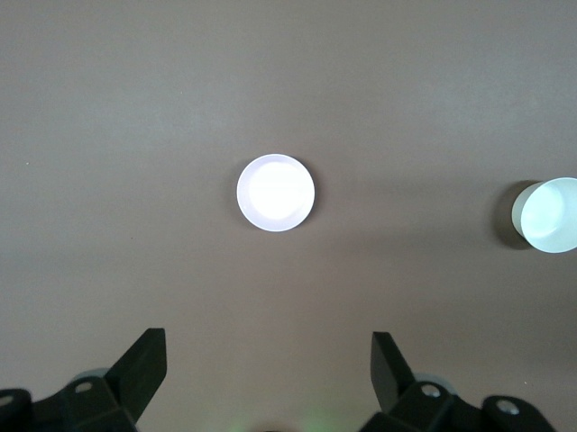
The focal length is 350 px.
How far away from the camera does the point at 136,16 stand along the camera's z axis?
525 mm

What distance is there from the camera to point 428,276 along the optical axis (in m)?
0.596

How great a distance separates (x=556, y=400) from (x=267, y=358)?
1.749 feet

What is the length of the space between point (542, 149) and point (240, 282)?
1.771 ft

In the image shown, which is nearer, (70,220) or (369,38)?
(369,38)

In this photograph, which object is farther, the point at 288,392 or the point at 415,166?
the point at 288,392

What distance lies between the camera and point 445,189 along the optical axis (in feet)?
1.867

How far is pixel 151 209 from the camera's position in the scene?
1.912ft

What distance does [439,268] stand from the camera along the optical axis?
23.36 inches

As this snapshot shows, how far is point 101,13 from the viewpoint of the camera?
1.722 ft

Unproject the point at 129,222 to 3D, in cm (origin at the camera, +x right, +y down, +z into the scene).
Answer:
(-27.3, 0.5, 58.8)

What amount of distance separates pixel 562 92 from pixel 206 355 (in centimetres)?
73.2

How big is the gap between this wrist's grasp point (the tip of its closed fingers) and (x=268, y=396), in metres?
0.549

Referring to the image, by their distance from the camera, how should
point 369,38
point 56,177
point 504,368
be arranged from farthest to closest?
point 504,368 → point 56,177 → point 369,38

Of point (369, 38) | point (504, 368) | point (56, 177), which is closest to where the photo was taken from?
point (369, 38)

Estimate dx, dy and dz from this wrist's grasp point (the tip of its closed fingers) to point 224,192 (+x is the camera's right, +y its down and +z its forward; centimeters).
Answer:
(-10.1, -10.8, 41.2)

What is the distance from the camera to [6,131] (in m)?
0.561

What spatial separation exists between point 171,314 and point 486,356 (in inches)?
22.34

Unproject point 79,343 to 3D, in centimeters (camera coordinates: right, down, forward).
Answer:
(-38.6, 22.6, 63.2)

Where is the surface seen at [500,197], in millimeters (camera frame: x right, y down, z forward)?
(344, -37, 570)

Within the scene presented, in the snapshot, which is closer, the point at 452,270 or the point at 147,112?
the point at 147,112

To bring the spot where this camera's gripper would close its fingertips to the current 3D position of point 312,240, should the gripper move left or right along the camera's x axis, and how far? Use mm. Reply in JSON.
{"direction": "right", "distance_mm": 46}

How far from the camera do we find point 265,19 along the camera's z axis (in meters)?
0.523

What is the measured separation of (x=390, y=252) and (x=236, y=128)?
1.073 ft

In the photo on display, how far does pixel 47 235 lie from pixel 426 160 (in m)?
0.649

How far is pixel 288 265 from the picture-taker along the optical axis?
0.598m

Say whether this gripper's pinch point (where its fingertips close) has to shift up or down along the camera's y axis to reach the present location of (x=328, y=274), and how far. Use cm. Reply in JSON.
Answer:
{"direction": "down", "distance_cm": 3.1}
